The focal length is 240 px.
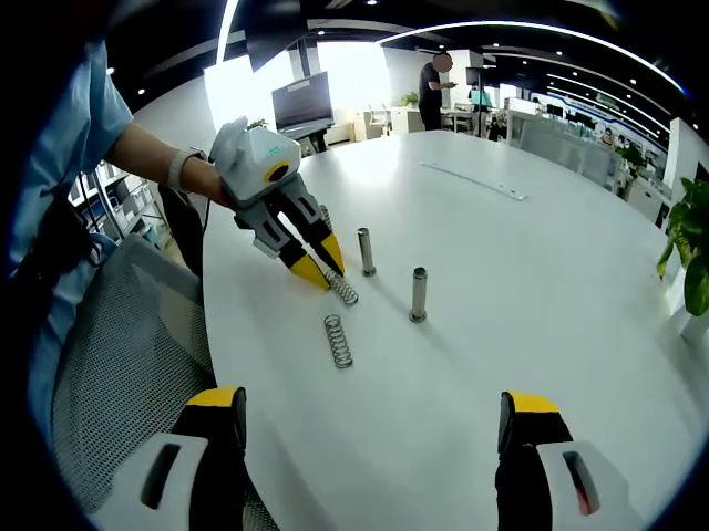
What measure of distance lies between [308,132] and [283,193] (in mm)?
716

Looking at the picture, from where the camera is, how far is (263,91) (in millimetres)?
2679

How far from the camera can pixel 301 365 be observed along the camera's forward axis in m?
0.199

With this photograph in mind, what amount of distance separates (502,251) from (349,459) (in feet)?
0.975

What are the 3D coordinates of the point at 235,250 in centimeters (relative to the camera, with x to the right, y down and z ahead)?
(-22.3, -5.2, 35.9)

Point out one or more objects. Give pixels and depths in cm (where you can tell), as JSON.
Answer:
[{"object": "person", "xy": [434, 77]}, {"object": "loose spring", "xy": [338, 340], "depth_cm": 20.9}]

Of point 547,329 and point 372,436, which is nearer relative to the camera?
point 372,436

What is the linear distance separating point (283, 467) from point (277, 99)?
1.303m

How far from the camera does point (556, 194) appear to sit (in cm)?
40.7

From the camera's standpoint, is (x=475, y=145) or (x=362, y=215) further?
(x=475, y=145)

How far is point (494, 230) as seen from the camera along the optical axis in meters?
0.312

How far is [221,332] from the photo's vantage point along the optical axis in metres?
0.234

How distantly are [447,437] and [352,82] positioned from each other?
15.907ft

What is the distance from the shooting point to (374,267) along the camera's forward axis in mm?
283

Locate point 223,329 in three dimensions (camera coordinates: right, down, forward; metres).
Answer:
(-0.168, 0.058, 0.238)

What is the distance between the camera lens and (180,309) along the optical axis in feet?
0.856

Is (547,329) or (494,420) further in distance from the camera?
(547,329)

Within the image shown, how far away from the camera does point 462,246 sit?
0.294 metres
